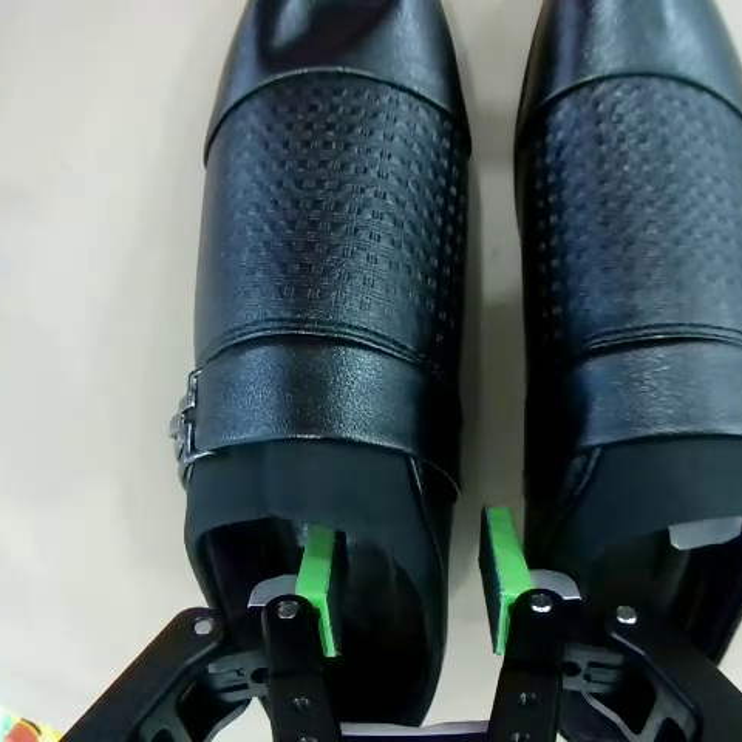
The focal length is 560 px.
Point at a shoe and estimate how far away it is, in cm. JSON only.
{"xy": [322, 405], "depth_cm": 11.4}
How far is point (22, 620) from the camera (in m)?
0.274
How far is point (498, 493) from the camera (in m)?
0.217
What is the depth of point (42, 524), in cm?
24.6
